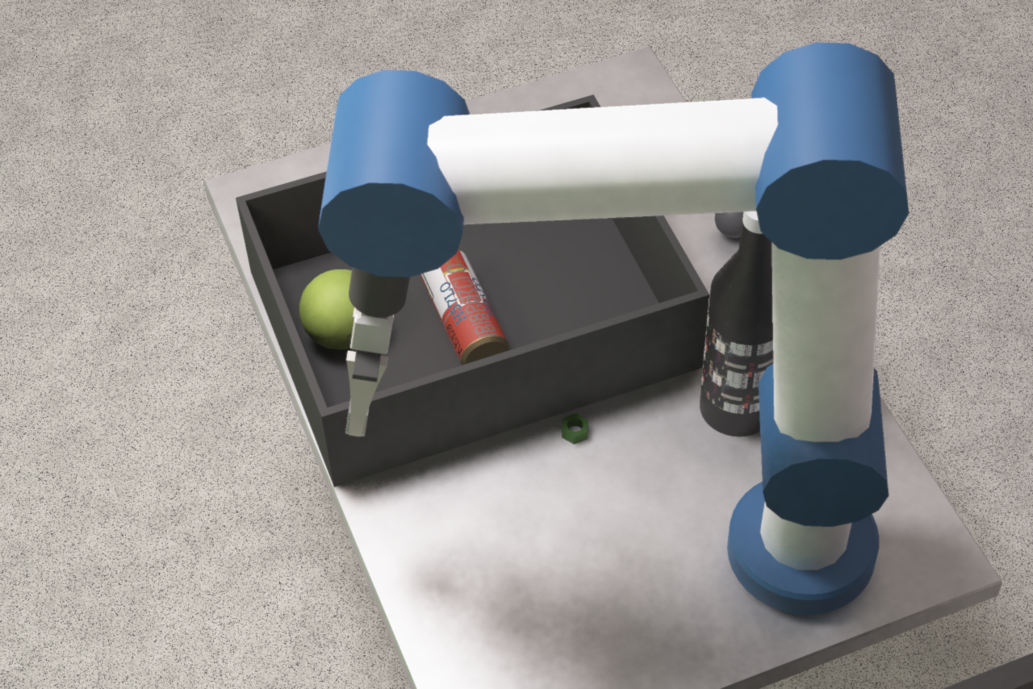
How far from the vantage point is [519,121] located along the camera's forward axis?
4.567ft

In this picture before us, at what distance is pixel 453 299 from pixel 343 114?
1.731ft

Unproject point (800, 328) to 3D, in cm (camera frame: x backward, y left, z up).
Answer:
(-148.1, -22.4, 1.2)

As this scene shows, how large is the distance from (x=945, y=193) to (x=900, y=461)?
1.198 m

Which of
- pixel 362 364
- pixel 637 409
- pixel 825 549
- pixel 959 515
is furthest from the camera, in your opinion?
pixel 959 515

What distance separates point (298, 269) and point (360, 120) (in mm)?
643

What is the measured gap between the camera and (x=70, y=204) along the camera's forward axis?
300.0 centimetres

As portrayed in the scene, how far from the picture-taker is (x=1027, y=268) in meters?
2.879

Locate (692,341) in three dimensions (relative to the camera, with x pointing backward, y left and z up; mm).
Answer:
(-1903, -178, 3)

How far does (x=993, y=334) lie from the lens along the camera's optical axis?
9.192ft

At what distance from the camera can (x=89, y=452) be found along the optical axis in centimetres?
270.5

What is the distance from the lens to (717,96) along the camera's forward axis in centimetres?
311.9

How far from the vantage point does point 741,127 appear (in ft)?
4.421

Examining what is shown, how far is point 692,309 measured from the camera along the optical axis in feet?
6.104

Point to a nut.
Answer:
(575, 422)

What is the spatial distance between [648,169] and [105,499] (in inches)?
59.07

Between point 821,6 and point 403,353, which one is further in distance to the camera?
point 821,6

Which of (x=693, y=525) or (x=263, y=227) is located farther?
(x=263, y=227)
